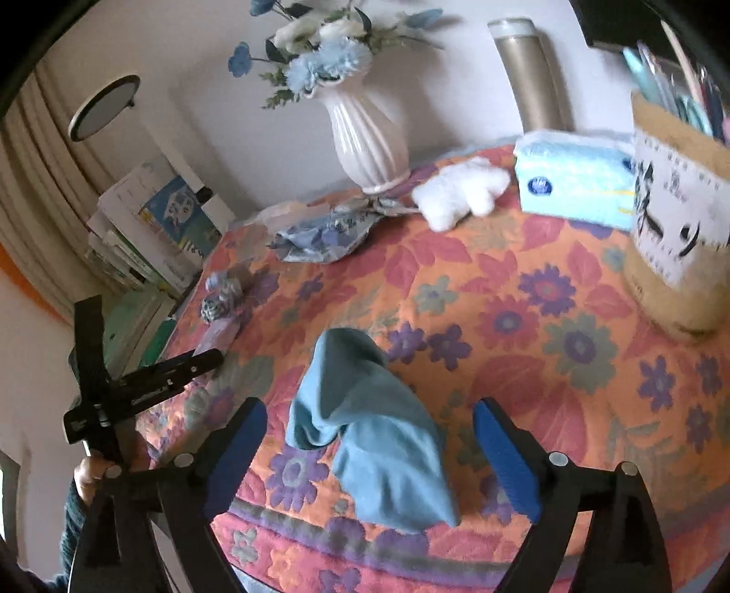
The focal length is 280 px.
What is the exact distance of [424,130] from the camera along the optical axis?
1.210ft

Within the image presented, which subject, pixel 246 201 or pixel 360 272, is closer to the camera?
pixel 360 272

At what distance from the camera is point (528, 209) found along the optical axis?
199 mm

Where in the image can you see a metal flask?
[534, 82]

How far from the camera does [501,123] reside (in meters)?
0.323

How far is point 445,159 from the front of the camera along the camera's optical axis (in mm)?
335

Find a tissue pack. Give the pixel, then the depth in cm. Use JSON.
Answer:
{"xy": [575, 182], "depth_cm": 14.9}

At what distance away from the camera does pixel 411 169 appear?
35.9cm

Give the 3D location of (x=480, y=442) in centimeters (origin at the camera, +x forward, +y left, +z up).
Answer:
(9.9, -4.5, -4.7)

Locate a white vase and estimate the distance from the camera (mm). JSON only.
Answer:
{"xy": [369, 132], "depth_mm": 285}

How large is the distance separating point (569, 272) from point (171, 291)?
65.7 cm

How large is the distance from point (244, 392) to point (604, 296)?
0.283 meters

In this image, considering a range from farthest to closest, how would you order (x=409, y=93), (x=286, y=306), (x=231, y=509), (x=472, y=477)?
(x=409, y=93), (x=286, y=306), (x=231, y=509), (x=472, y=477)

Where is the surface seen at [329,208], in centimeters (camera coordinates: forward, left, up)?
(38.2, 5.6, 16.7)

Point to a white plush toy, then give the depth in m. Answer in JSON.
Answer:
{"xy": [461, 192], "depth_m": 0.220}

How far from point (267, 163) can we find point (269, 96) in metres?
0.144

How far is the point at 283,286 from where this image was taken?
29.9 centimetres

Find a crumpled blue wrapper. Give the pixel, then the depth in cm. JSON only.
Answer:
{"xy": [324, 232], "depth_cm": 25.2}

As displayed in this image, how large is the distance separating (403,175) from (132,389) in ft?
1.257

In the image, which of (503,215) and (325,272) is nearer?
(503,215)

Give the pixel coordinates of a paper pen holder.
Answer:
(675, 237)

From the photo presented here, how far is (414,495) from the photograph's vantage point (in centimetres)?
10.4

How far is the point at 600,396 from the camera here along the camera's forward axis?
4.07 inches
